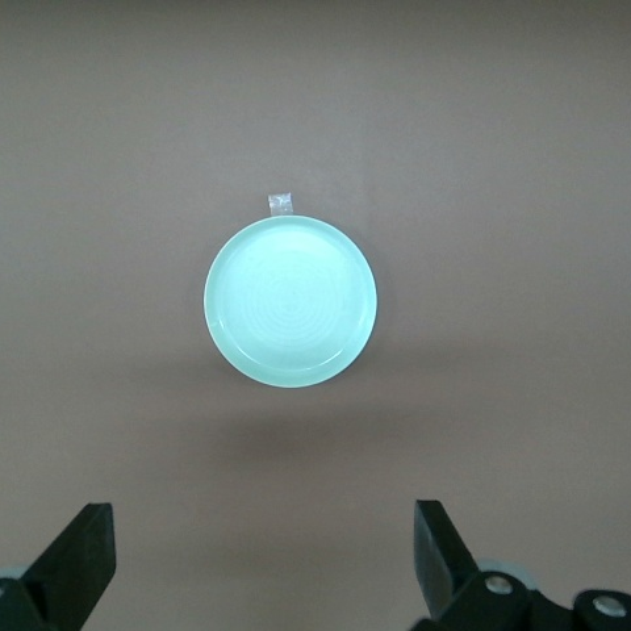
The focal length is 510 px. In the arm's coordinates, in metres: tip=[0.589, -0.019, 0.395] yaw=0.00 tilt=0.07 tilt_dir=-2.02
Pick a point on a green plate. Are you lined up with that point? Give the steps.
Green plate: pixel (291, 299)
Where the gripper would land: (298, 323)
Gap right in the image ≈ -0.008 m
Gap up in the image ≈ 0.027 m
Image right, in the arm's axes = (cos(yaw), sin(yaw)) = (cos(0.00), sin(0.00)) = (1.000, 0.000)
Image up, in the arm's axes = (-sin(yaw), cos(yaw)) = (0.000, 1.000)
Move = gap right × image right + gap up × image up = -0.008 × (1.000, 0.000) + 0.027 × (0.000, 1.000) = (-0.008, 0.027) m
New position = tip + move = (0.589, -0.019) + (-0.008, 0.027) = (0.581, 0.008) m
Length of the move = √((-0.008)² + 0.027²) = 0.028 m
Lined up (within 0.02 m)? 0.028 ≥ 0.02, so no
